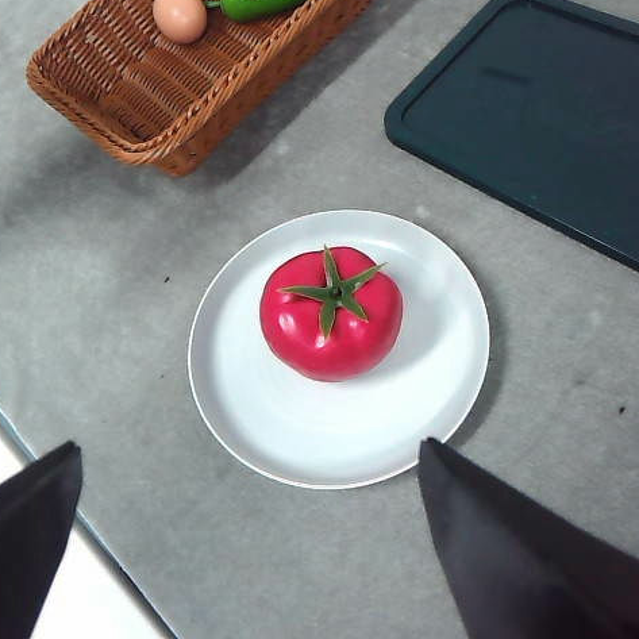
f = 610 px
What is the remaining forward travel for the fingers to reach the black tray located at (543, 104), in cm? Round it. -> 34
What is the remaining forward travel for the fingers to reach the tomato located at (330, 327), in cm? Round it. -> 20
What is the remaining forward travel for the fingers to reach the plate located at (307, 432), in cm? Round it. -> 21
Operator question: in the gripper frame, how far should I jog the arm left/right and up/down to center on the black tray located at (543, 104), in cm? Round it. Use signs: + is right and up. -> 20, 5
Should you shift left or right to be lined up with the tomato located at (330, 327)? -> right
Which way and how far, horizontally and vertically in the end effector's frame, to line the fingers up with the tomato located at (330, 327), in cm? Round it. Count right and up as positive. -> 4, -5
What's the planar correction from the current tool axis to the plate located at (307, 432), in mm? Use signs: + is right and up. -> 34, -130
